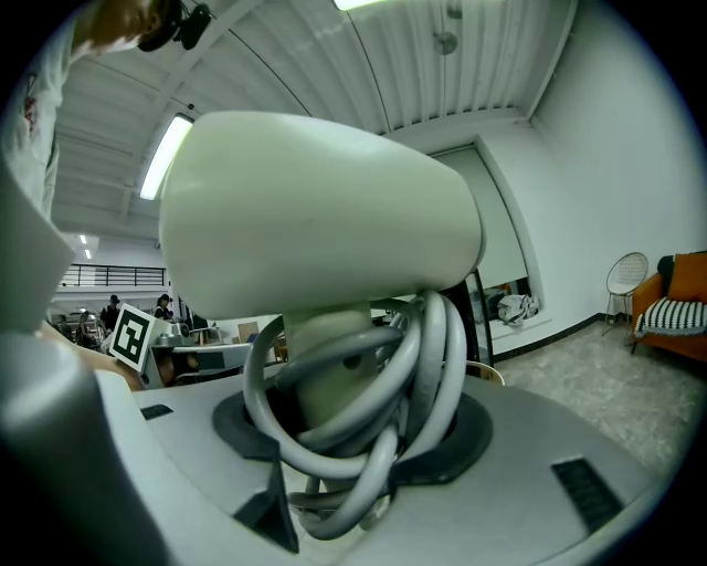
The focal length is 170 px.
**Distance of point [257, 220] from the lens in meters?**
about 0.05 m

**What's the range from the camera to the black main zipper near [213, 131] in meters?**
no black main zipper in this image

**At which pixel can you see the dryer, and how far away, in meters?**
[322, 211], 0.05 m

